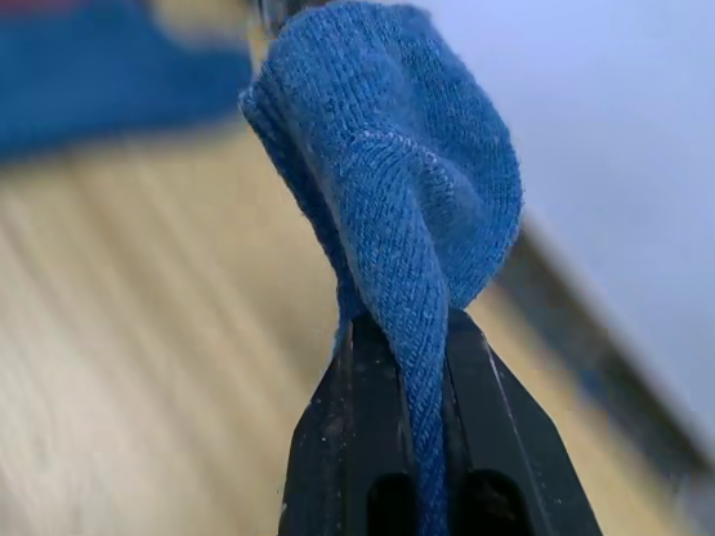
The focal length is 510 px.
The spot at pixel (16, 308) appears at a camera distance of 0.157 m.
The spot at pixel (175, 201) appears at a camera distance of 0.191 m.
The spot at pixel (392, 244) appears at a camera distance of 0.076 m.
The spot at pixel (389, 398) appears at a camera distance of 0.066 m.
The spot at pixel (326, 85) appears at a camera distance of 0.089 m.
